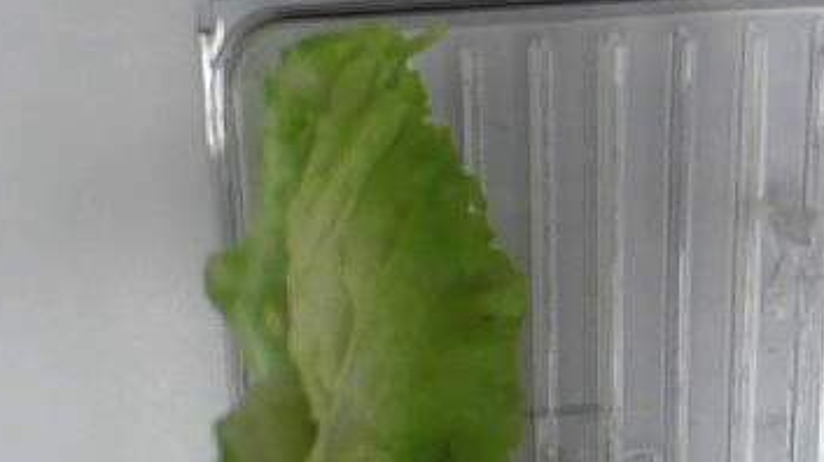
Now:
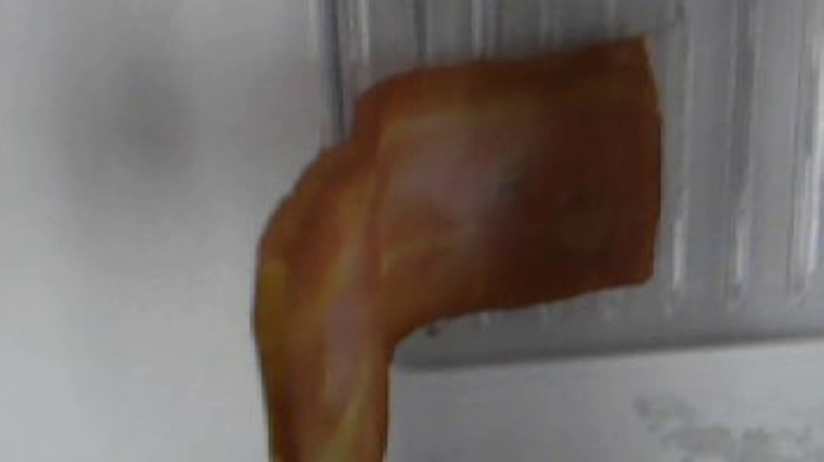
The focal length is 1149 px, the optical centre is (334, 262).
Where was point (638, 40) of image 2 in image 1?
out of view
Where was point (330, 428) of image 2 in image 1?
out of view
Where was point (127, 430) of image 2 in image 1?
out of view
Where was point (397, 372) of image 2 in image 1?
out of view
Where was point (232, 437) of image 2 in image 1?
out of view
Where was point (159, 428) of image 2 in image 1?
out of view
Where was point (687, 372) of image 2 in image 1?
out of view
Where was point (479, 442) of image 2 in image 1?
out of view
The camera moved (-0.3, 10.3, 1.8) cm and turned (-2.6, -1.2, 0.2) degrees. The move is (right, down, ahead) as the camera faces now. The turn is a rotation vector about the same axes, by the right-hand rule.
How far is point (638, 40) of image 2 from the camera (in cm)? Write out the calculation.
Match in image 1: out of view, so can't triangulate
Estimated depth ≈ 19.4 cm
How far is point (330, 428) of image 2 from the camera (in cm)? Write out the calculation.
Match in image 1: out of view, so can't triangulate
Estimated depth ≈ 12.8 cm
